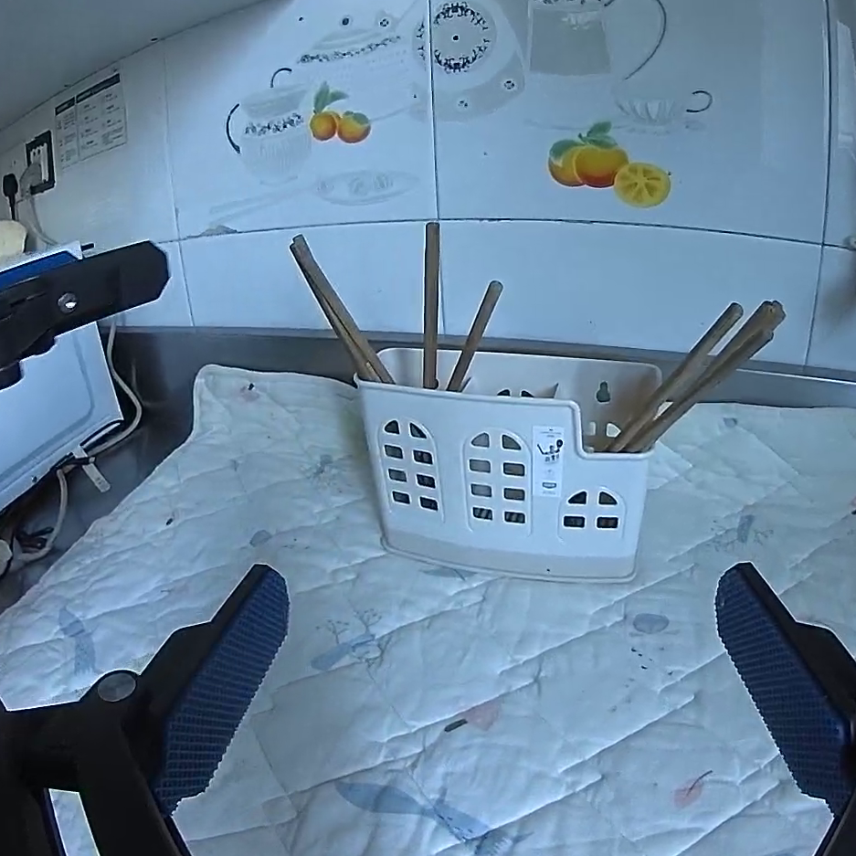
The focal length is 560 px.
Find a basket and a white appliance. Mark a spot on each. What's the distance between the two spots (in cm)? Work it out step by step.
Basket: pixel (491, 477), depth ≈ 35.9 cm
White appliance: pixel (25, 427), depth ≈ 46.1 cm
Gap in the image plane ≈ 52.1 cm
Depth gap = 46.1 - 35.9 = 10.2 cm
Straight-line distance = √(gap in the image plane² + depth gap²) = √(52.1² + 10.2²) = 53.1 cm
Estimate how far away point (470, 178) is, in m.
0.450
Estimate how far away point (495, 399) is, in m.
0.331
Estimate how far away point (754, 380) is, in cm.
43.6
